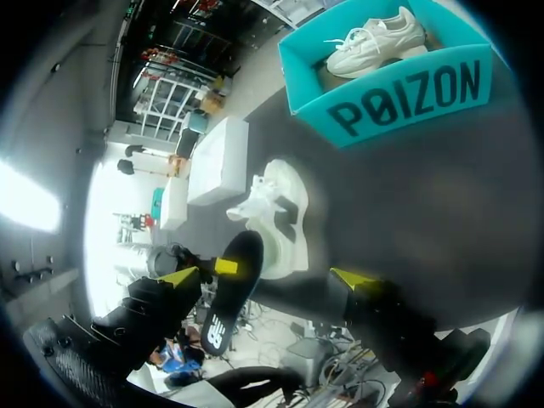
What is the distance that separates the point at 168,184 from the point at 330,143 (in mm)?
1151

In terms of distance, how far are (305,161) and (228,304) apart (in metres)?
0.362

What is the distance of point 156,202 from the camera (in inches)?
64.75

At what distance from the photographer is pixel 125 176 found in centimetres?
346.7

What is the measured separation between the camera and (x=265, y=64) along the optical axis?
2.084m

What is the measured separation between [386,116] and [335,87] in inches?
7.93

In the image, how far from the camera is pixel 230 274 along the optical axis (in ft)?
1.019

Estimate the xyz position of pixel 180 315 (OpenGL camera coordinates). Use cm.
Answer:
(-4.9, -6.3, -8.0)

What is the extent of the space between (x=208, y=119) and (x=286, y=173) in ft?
12.231

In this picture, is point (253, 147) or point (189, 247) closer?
point (253, 147)

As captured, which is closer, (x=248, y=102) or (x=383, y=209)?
(x=383, y=209)

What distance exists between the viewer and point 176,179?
1.160m

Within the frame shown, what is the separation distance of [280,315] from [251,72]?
334.5cm

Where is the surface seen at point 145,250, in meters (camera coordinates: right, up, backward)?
(-0.277, -0.104, -0.335)

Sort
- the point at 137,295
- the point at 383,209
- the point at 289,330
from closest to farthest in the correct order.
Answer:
1. the point at 137,295
2. the point at 383,209
3. the point at 289,330

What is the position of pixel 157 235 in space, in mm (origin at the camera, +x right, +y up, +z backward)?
(-1680, -475, -2379)

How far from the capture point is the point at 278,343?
133.4 cm

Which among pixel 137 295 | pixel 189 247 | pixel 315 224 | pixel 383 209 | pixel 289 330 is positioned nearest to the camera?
pixel 137 295

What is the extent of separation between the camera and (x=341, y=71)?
307 millimetres

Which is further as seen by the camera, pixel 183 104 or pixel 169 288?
pixel 183 104

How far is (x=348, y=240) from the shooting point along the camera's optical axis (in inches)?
12.83

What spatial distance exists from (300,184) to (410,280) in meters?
0.320

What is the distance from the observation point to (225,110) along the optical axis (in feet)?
9.197
